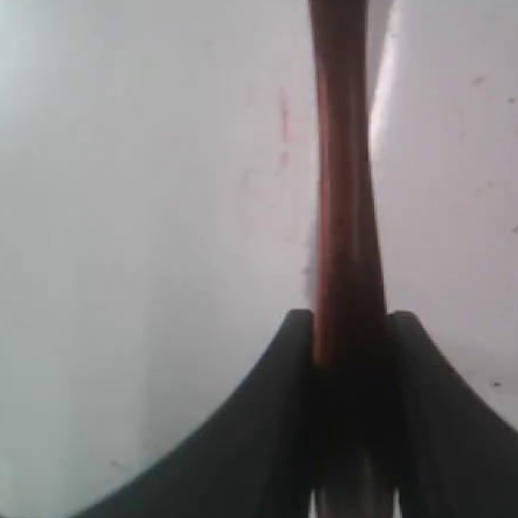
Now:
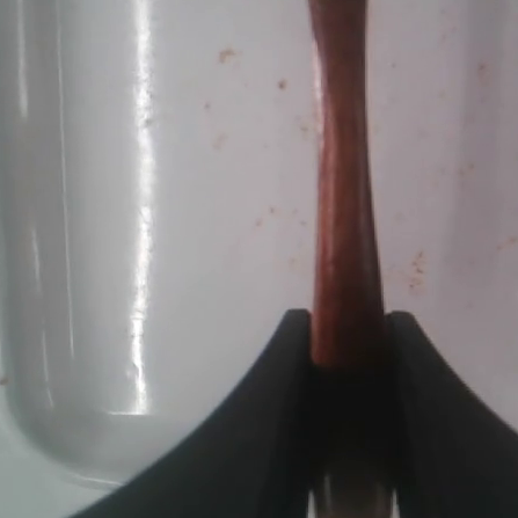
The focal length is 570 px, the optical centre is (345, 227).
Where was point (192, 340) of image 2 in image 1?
[423, 277]
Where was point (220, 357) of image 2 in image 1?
[440, 292]
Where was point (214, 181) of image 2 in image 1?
[452, 173]
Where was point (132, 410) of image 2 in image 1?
hidden
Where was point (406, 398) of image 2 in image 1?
on the gripper
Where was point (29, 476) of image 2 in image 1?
hidden
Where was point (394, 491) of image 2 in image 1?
on the gripper
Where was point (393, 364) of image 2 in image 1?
on the gripper
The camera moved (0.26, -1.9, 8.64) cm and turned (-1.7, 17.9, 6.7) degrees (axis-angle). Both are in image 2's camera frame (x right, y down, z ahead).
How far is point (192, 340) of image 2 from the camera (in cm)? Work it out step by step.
In image 1: (423, 277)
Lens distortion: small
Without the rotation = (423, 277) rotated by (1.7, -17.9, -6.7) degrees = (248, 261)
Parallax in y = 261 - 340 = -79 px
Pixels from centre = 261 - 227 = 34 px
Depth = (focal length × move down - pixels from centre × move ahead) / parallax = (570 × (-1.9) - 34 × 8.64) / (-79) = (-1083 - 293.76) / (-79) = -1376.76 / (-79) = 17.4 cm
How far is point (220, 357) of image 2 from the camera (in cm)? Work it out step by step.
In image 1: (440, 292)
Lens distortion: small
Without the rotation = (440, 292) rotated by (1.7, -17.9, -6.7) degrees = (267, 274)
Parallax in y = 274 - 357 = -83 px
Pixels from centre = 274 - 227 = 47 px
Depth = (focal length × move down - pixels from centre × move ahead) / parallax = (570 × (-1.9) - 47 × 8.64) / (-83) = (-1083 - 406.08) / (-83) = -1489.08 / (-83) = 17.9 cm
